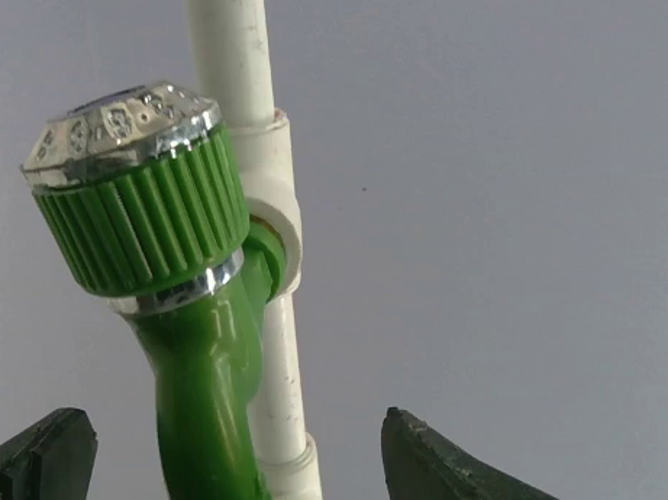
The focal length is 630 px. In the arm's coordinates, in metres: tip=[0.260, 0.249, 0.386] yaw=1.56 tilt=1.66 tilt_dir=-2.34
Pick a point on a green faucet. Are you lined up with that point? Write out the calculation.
Green faucet: at (131, 174)
Going straight down, the gripper lands: left of the image
Gap right in the image ≈ -0.049 m (measured parallel to the ground, though from here the point appears right of the landing spot)
Gap up in the image ≈ -0.044 m
Image right, in the arm's axes = (cos(yaw), sin(yaw)) = (cos(1.56), sin(1.56)) = (0.011, 1.000)
Image up, in the arm's axes = (-sin(yaw), cos(yaw)) = (-1.000, 0.011)
Move = gap right × image right + gap up × image up = -0.049 × (0.011, 1.000) + (-0.044) × (-1.000, 0.011) = (0.043, -0.049) m
Goal = tip + move = (0.260, 0.249) + (0.043, -0.049) = (0.303, 0.200) m
Length of the move = √(0.043² + (-0.049)²) = 0.065 m
Lined up (within 0.02 m)? 0.065 ≥ 0.02, so no
